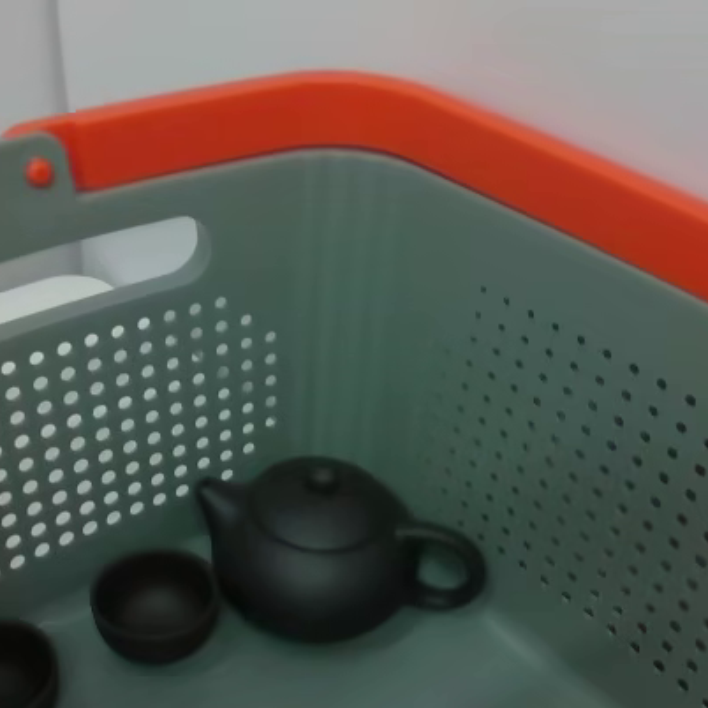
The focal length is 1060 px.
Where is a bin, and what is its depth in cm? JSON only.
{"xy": [583, 405], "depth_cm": 35.6}
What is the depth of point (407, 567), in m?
0.423
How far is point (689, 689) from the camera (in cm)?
36.2
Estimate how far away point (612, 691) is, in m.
0.392
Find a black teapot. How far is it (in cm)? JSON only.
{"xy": [319, 555], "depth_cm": 40.0}
